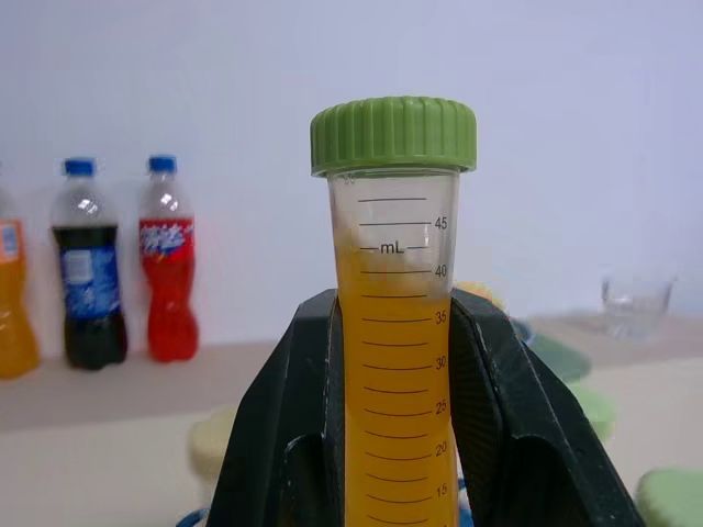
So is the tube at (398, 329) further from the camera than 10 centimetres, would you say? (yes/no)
No.
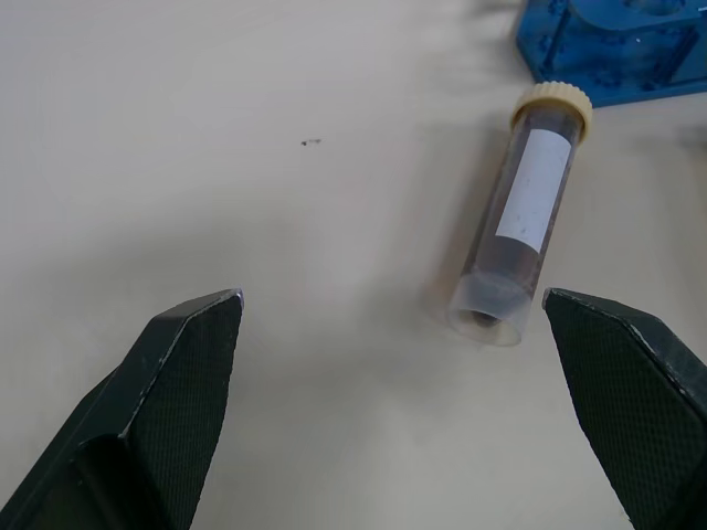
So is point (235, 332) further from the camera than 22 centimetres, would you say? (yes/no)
No.
